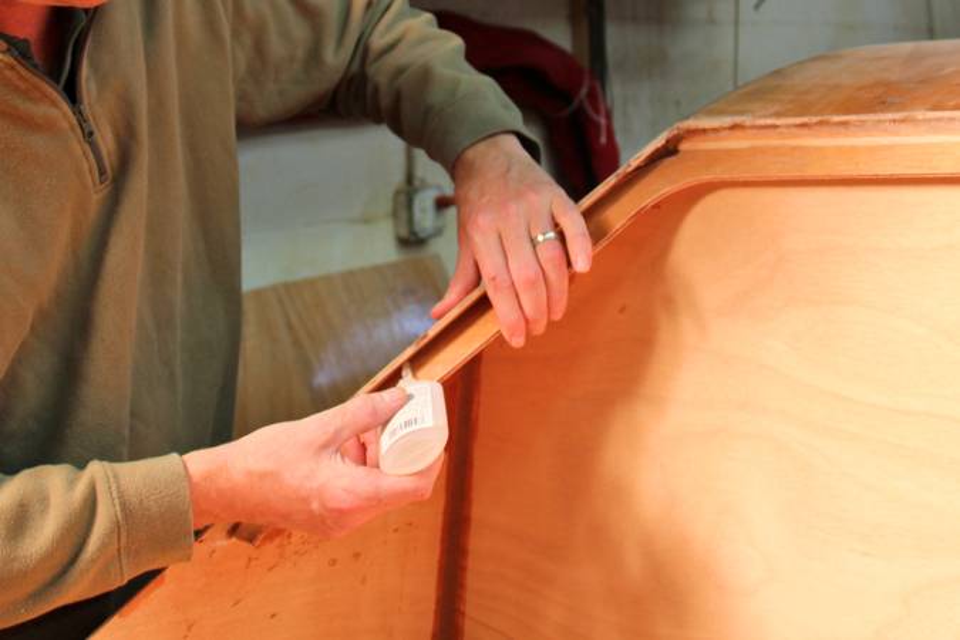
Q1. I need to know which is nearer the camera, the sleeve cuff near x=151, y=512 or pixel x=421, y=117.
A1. the sleeve cuff near x=151, y=512

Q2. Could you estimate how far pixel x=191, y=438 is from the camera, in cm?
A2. about 144.9 centimeters

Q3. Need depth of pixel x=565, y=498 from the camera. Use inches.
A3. about 53.7 inches

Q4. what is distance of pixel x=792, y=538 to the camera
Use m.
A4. about 1.223 meters

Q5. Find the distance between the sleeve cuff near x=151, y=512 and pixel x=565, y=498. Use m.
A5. about 0.445 meters

